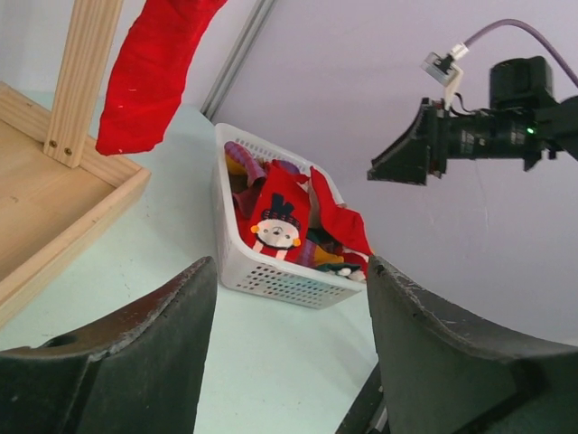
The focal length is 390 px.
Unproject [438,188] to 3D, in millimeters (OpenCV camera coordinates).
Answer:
(303, -58, 780)

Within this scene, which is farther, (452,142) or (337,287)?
(337,287)

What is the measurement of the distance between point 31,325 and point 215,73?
72.8 centimetres

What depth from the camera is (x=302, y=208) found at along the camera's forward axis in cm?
57.5

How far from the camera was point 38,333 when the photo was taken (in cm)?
37.4

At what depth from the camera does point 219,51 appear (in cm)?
89.7

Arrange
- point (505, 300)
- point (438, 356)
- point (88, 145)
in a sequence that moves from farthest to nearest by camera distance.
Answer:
point (505, 300), point (88, 145), point (438, 356)

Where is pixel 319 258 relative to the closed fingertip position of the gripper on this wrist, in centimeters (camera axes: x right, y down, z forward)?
(4.5, 4.3, 43.2)

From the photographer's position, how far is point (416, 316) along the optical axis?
88 mm

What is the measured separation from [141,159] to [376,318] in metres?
0.633

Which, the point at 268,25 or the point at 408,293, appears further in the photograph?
the point at 268,25

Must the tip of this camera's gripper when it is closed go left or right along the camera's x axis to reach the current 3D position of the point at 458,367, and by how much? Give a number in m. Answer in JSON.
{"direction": "right", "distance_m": 0.028}

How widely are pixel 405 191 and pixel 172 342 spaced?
775mm

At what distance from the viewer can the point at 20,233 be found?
0.434 meters

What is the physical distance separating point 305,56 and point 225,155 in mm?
391

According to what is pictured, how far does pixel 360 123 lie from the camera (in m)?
0.835

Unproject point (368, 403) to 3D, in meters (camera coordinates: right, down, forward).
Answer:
(0.114, 0.266, 0.548)

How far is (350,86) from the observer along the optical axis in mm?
830

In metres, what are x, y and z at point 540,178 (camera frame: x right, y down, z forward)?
(0.454, -0.069, 0.688)

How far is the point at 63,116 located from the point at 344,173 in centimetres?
55.6

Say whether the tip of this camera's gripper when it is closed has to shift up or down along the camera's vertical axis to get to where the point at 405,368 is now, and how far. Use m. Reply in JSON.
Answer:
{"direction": "down", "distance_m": 0.019}

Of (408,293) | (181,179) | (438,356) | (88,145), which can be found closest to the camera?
(438,356)

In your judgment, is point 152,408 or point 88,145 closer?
point 152,408

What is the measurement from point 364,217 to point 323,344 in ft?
1.200

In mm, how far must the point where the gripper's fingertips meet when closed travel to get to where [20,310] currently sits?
357

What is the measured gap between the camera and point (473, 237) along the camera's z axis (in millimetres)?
764

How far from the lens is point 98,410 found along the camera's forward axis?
6.1cm
